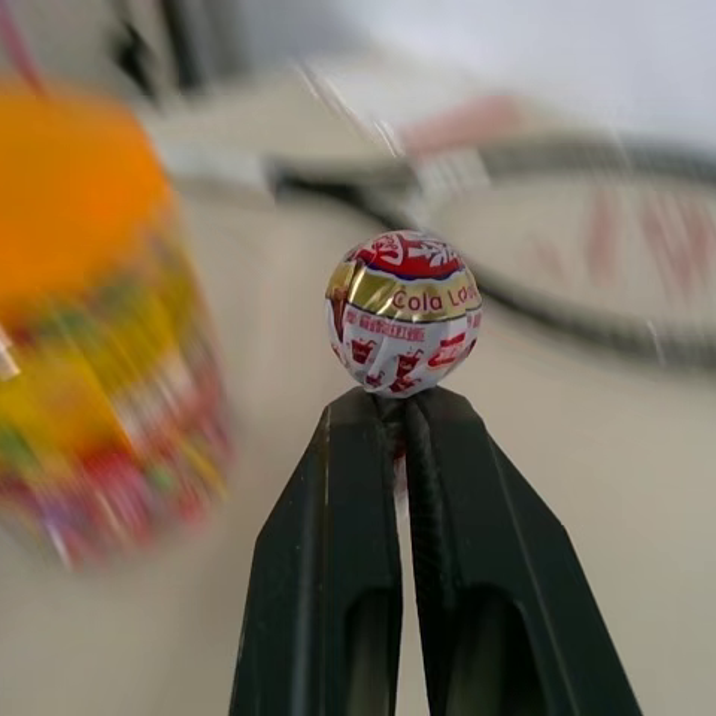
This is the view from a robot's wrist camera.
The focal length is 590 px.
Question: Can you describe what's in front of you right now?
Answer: My dark gripper is holding a wrapped round lollipop above a pale surface. To the left is a clear container of colourful items with an orange lid, and behind it on the right lies a blurry racket with a dark frame.

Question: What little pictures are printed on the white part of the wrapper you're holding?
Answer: The white part is printed with small red cups of drink with straws.

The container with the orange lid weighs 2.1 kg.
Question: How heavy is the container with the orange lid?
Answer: The container with the orange lid weighs 2.1 kg.

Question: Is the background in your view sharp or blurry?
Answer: The background is blurry, with streaks that look like motion blur.

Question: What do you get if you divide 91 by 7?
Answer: It's 13.

Question: Before the grasp: does the object at x=403, y=312 fit within a 0.01 m grip aperture? Reply YES or NO.
Answer: NO

